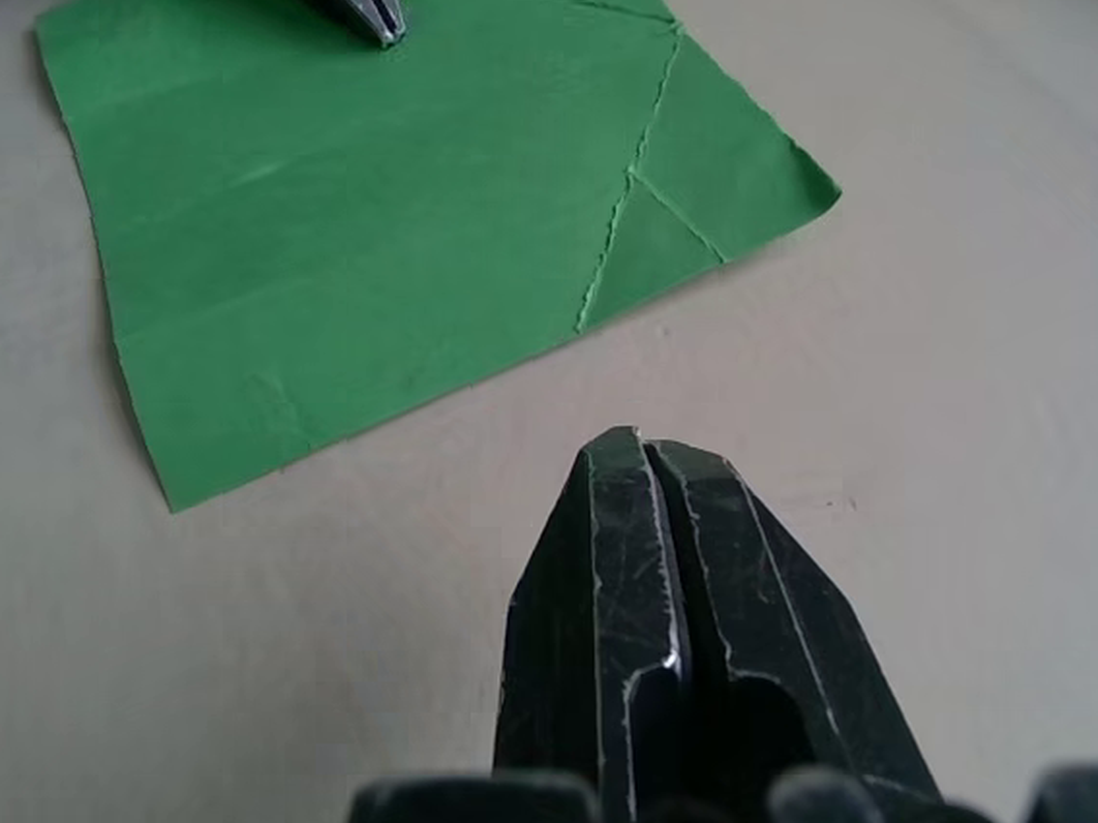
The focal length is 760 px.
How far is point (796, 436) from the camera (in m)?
0.14
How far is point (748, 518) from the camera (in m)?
0.07
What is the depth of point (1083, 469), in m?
0.14
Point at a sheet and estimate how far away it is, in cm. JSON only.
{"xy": [365, 198], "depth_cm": 16.7}
